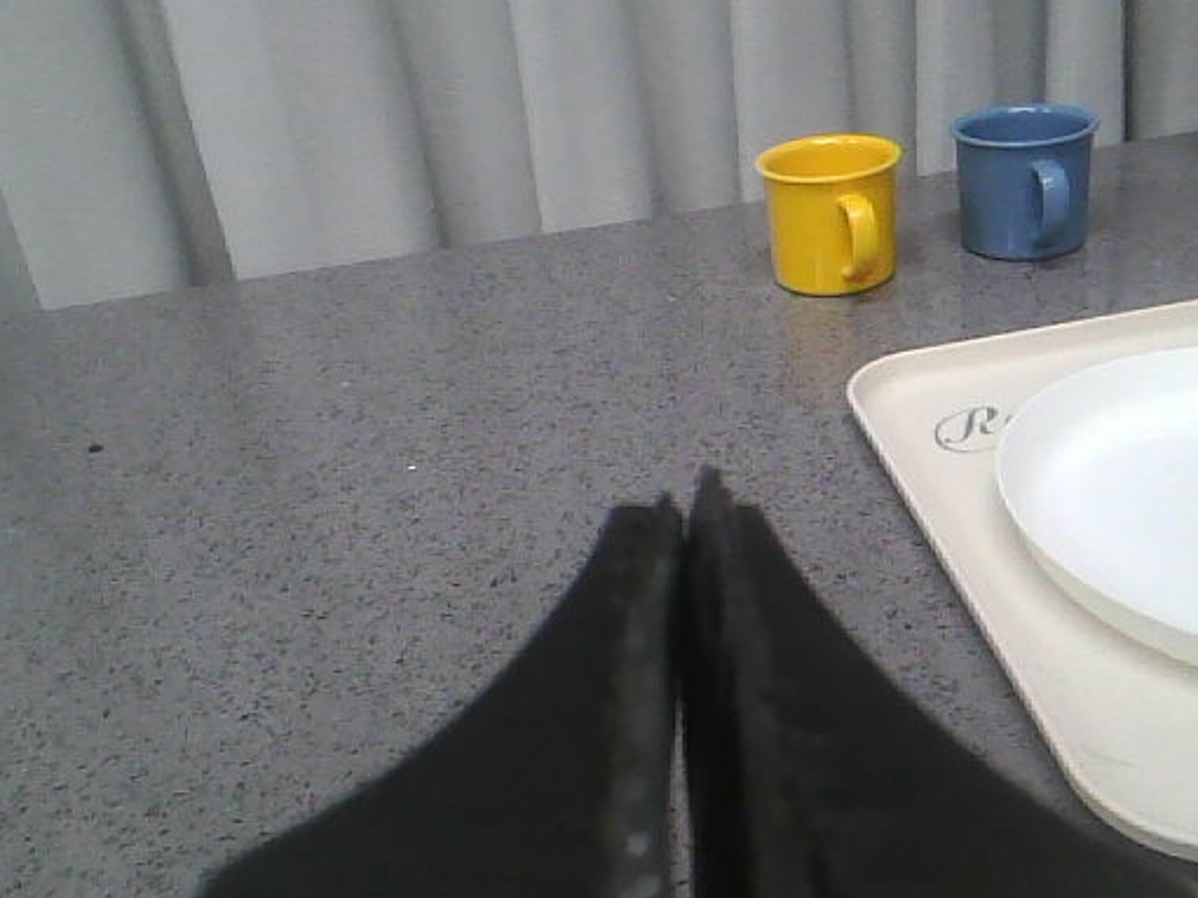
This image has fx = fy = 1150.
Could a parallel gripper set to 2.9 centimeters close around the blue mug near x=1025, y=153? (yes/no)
no
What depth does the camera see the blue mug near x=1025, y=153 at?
about 0.605 meters
